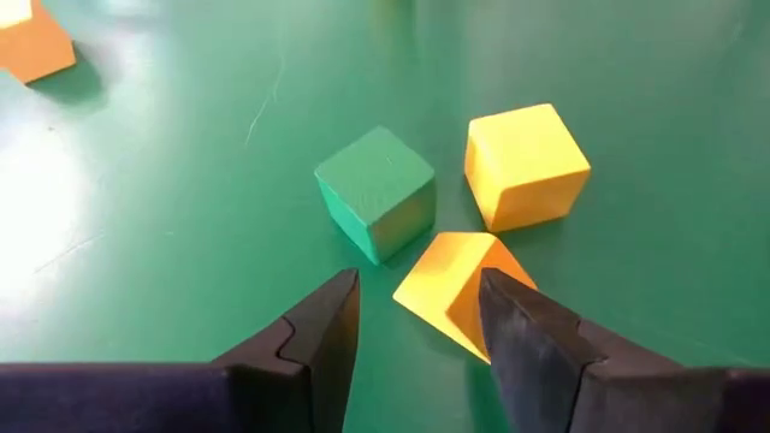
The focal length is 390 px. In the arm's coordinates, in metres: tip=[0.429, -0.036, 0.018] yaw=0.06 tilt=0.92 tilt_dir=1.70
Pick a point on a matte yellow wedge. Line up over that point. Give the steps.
Matte yellow wedge: at (457, 289)
Spot straight below the gripper: (424, 302)
Gap right in the picture ≈ 0.009 m
Gap up in the picture ≈ 0.000 m
Picture right, in the arm's axes = (cos(yaw), sin(yaw)) = (cos(0.06), sin(0.06)) = (0.998, 0.060)
Picture up, in the arm's axes = (-sin(yaw), cos(yaw)) = (-0.060, 0.998)
Move = gap right × picture right + gap up × picture up = 0.009 × (0.998, 0.060) + 0.000 × (-0.060, 0.998) = (0.009, 0.001) m
Target = tip + move = (0.429, -0.036) + (0.009, 0.001) = (0.438, -0.035) m
Distance to move = √(0.009² + 0.001²) = 0.009 m
Already lined up (within 0.02 m)? 0.009 < 0.02, so yes
